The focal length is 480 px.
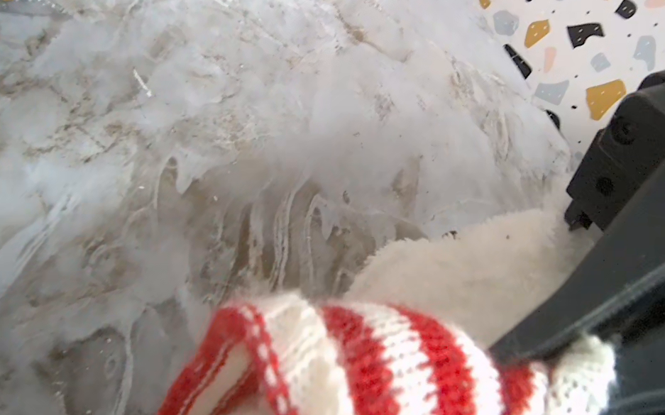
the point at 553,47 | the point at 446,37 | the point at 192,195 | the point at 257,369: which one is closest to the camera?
the point at 257,369

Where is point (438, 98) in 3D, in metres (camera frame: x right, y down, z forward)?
(0.104, -0.100, 0.462)

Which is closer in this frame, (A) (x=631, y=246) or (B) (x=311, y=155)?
(A) (x=631, y=246)

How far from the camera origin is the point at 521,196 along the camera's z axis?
1.551 ft

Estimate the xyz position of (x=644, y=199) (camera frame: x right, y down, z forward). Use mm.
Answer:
(70, -2, 105)

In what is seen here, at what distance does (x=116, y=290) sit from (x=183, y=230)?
0.045 m

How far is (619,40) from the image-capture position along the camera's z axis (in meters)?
0.598

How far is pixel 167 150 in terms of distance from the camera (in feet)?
0.888

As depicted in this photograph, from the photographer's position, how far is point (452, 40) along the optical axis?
53.3 centimetres

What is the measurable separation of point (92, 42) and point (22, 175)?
8.9cm

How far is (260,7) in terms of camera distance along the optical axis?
14.52 inches

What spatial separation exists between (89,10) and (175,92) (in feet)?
0.212

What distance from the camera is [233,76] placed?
32.2 centimetres

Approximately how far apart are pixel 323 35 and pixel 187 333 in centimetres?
26.0

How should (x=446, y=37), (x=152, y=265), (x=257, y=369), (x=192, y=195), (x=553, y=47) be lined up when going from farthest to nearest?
1. (x=553, y=47)
2. (x=446, y=37)
3. (x=192, y=195)
4. (x=152, y=265)
5. (x=257, y=369)

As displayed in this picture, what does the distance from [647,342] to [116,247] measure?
0.711 ft

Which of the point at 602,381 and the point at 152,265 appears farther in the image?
the point at 152,265

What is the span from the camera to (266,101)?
33.0cm

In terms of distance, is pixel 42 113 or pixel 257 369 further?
pixel 42 113

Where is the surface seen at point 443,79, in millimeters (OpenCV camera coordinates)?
(114, -123, 484)

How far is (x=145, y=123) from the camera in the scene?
270mm

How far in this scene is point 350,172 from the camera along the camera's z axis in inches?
13.68
